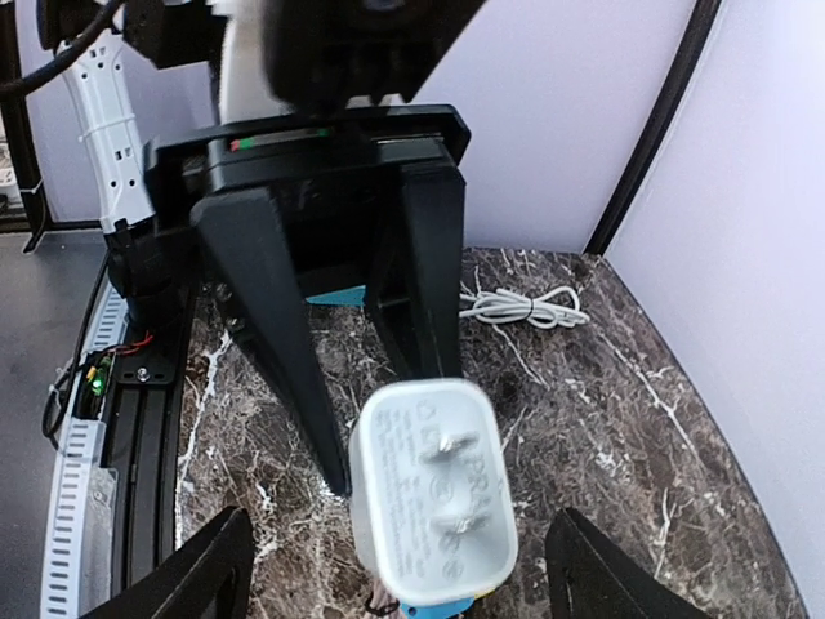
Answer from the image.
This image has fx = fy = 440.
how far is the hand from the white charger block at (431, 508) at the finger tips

Approximately 0.026 m

